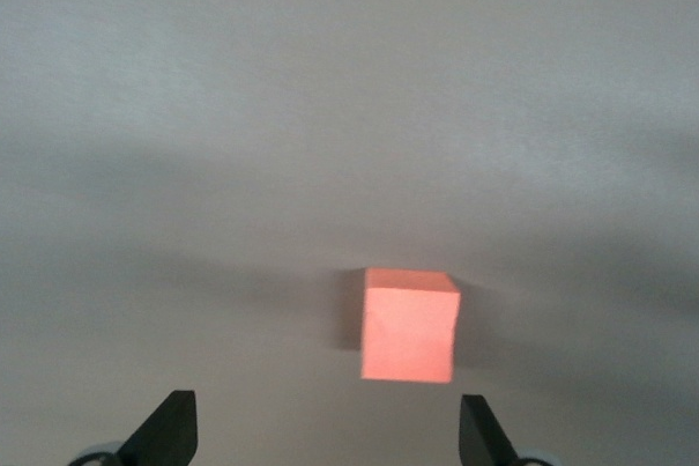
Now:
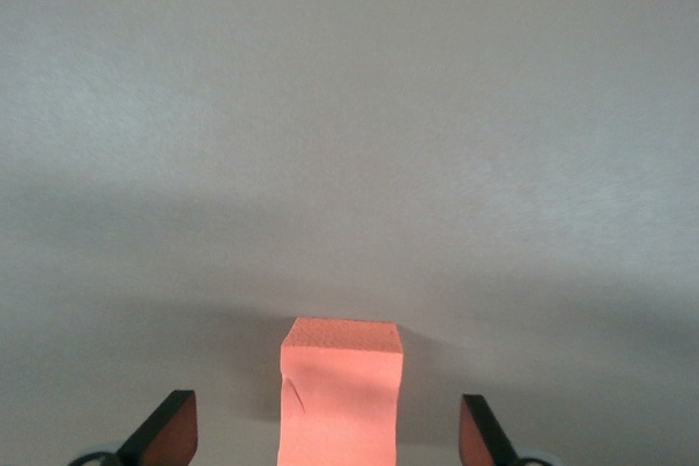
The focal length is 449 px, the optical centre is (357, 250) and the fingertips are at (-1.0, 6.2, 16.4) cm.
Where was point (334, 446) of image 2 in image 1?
[406, 363]
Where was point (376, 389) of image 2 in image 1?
[436, 320]
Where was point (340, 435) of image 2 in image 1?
[410, 354]
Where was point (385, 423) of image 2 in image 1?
[444, 345]
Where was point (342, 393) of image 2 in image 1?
[411, 323]
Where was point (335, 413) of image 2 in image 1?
[406, 338]
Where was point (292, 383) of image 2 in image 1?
[374, 316]
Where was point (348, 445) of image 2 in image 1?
[416, 362]
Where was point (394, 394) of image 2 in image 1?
[451, 324]
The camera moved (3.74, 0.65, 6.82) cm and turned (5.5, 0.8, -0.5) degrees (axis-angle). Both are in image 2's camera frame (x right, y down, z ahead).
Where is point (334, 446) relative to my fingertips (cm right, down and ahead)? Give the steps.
In image 1: (406, 363)
Lens distortion: small
Without the rotation = (406, 363) rotated by (-5.5, -0.8, 0.5) degrees = (400, 410)
Parallax in x = 400 - 334 = 66 px
Pixels from centre = 400 - 357 = 43 px
Depth = (focal length × move right - pixels from centre × move ahead) / parallax = (449 × 3.74 - 43 × 6.82) / 66 = (1679.26 - 293.26) / 66 = 1386 / 66 = 21.0 cm
Right of the camera = (x - centre x) × depth / focal length = (334 - 357) × 21.0 / 449 = -1.1 cm
Down from the camera = (y - centre y) × depth / focal length = (446 - 250) × 21.0 / 449 = 9.2 cm
From the fingertips = (right, down, depth) - fingertips = (-1.1, 9.2, 21.0) - (-1.0, 6.2, 16.4) = (-0.1, 3.0, 4.6) cm
Would the fingertips close on that exact spot? no
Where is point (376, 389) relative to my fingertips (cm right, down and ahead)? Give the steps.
In image 1: (436, 320)
Lens distortion: small
Without the rotation = (436, 320) rotated by (-5.5, -0.8, 0.5) degrees = (430, 365)
Parallax in x = 430 - 376 = 54 px
Pixels from centre = 430 - 357 = 73 px
Depth = (focal length × move right - pixels from centre × move ahead) / parallax = (449 × 3.74 - 73 × 6.82) / 54 = (1679.26 - 497.86) / 54 = 1181.4 / 54 = 21.9 cm
Right of the camera = (x - centre x) × depth / focal length = (376 - 357) × 21.9 / 449 = 0.9 cm
Down from the camera = (y - centre y) × depth / focal length = (389 - 250) × 21.9 / 449 = 6.8 cm
From the fingertips = (right, down, depth) - fingertips = (0.9, 6.8, 21.9) - (-1.0, 6.2, 16.4) = (1.9, 0.6, 5.5) cm
Would the fingertips close on that exact spot? no
